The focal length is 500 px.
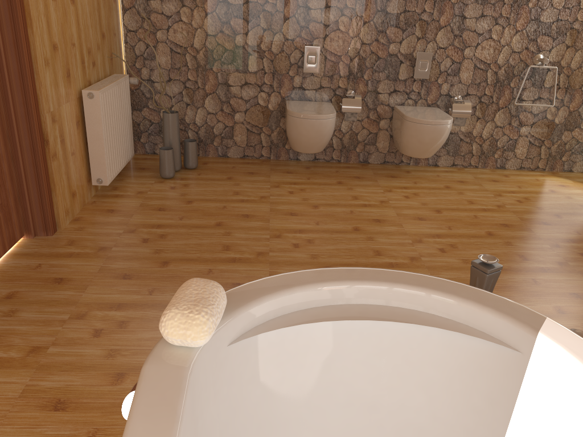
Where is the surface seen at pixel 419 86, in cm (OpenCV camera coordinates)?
(103, -106, 405)

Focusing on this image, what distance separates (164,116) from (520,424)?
320 centimetres

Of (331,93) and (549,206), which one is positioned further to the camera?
(331,93)

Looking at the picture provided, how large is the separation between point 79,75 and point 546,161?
12.2ft

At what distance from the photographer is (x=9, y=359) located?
1.85 metres

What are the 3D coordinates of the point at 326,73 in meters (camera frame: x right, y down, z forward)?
(0.28, -1.14, 3.99)

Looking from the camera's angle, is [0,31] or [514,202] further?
[514,202]

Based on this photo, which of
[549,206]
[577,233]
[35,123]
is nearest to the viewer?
[35,123]

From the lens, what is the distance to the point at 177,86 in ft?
13.1

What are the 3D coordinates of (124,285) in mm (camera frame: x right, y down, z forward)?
(-779, 314, 2353)

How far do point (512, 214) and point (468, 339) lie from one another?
2.60 m

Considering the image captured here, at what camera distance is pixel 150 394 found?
2.67 feet

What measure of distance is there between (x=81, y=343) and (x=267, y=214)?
59.5 inches

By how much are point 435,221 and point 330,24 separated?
1.72 meters

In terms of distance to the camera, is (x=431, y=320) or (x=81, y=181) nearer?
(x=431, y=320)

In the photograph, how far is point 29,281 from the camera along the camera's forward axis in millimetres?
2338

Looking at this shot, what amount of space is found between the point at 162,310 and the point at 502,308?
1.51 metres

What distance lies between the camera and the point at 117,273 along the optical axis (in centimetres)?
245

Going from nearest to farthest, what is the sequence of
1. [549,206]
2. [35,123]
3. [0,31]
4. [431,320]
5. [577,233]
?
[431,320] < [0,31] < [35,123] < [577,233] < [549,206]

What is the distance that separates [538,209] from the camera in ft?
11.6

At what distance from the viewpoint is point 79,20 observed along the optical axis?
2.99 meters

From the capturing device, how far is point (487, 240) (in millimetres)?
3032

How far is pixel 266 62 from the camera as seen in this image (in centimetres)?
394
